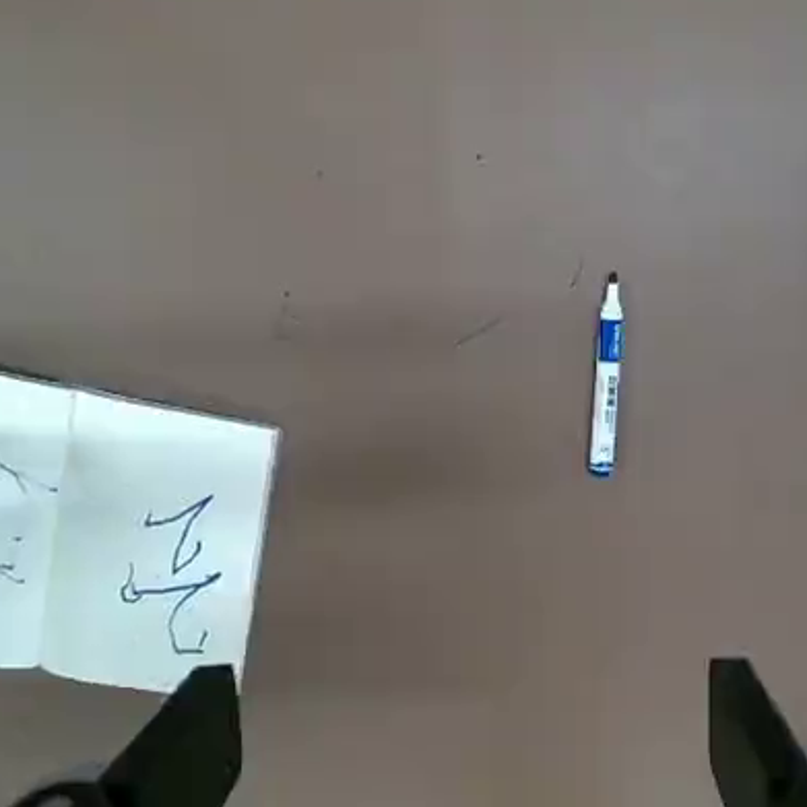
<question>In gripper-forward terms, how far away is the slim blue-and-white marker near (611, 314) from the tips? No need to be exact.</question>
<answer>38 cm.</answer>
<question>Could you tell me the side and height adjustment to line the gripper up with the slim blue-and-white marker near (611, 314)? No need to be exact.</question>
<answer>6 cm to the right; 6 cm up.</answer>
